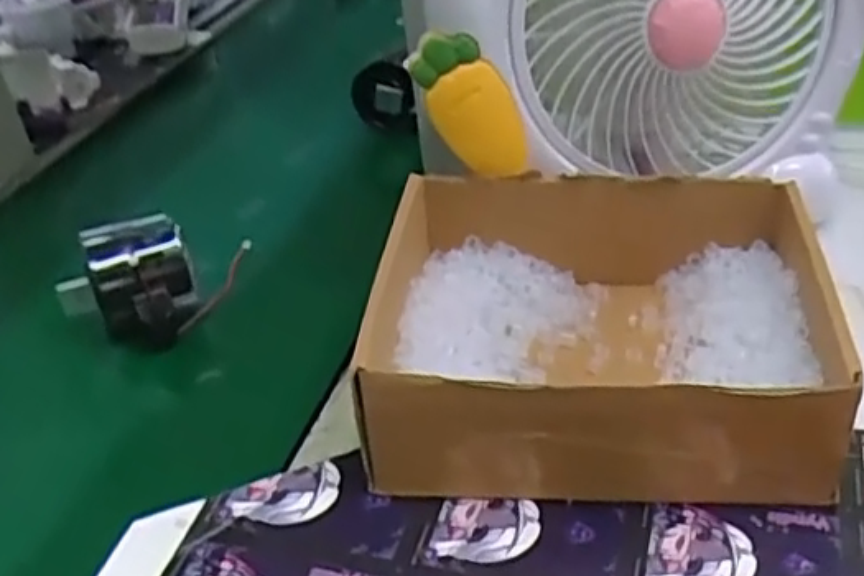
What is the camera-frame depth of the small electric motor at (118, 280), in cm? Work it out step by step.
Opposite edges: (54, 287), (196, 287)
Real size across the view ~ 8.1 cm
Size in the image = 196 - 54 = 142 px
Focal length ~ 930 px
Depth = focal length * real size / size in the image = 930 * 8.1 / 142 = 53.0 cm
